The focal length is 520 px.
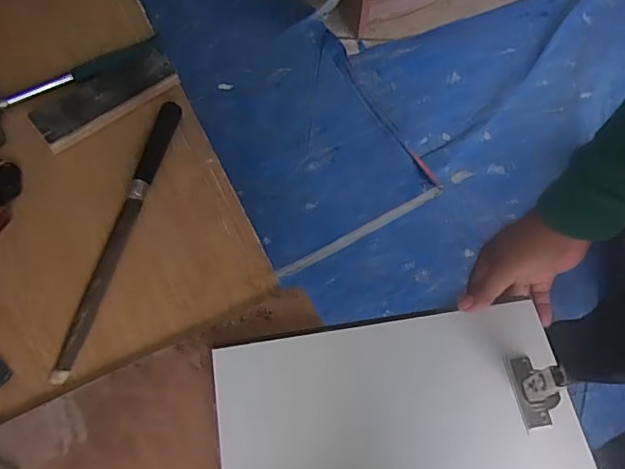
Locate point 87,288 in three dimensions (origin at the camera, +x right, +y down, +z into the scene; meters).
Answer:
(-0.233, 0.055, 0.539)

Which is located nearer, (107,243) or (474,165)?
(107,243)

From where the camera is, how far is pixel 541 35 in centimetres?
158.1

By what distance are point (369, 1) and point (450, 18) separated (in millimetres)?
351

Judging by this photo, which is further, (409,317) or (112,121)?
(112,121)

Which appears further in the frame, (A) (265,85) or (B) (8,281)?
(A) (265,85)

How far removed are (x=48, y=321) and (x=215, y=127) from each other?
940 mm

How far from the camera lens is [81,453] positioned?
1.504 feet

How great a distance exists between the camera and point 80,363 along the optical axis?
1.651 feet

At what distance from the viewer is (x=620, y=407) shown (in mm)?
1050

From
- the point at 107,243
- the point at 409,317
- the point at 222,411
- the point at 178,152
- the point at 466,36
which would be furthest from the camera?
the point at 466,36

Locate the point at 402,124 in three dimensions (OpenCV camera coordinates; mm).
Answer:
(247, -301, 1430)

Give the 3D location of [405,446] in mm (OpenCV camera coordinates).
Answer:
(82, 188, 462)

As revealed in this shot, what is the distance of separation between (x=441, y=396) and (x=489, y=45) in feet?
4.470

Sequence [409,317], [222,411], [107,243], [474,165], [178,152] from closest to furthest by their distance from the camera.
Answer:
[222,411] → [409,317] → [107,243] → [178,152] → [474,165]

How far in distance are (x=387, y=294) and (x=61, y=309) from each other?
793mm

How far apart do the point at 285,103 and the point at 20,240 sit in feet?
3.285

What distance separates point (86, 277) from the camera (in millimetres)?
541

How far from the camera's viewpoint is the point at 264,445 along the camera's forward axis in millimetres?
449

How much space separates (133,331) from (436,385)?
0.300 metres

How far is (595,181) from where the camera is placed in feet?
1.420

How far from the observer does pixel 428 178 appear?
4.429 feet

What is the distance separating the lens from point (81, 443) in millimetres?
463
